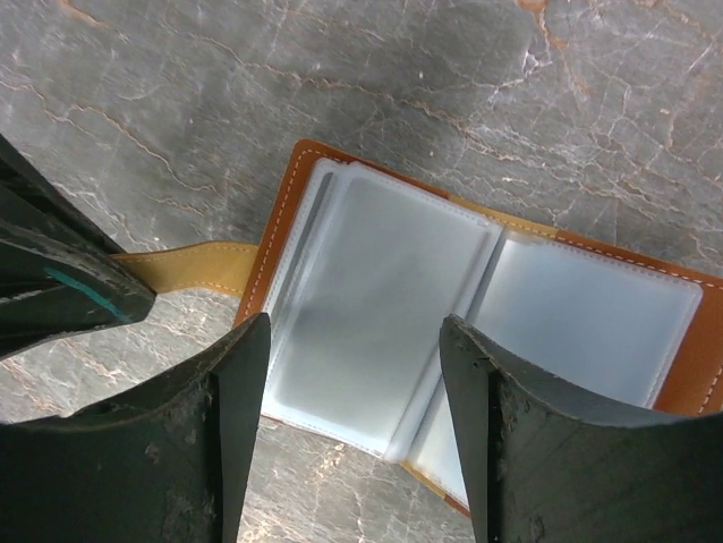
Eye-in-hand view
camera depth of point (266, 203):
0.176 metres
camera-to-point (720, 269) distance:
0.158 metres
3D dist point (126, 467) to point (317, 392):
0.109 metres
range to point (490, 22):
0.160 metres
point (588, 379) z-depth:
0.150 metres
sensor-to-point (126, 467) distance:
0.057 metres
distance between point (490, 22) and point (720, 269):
0.121 metres
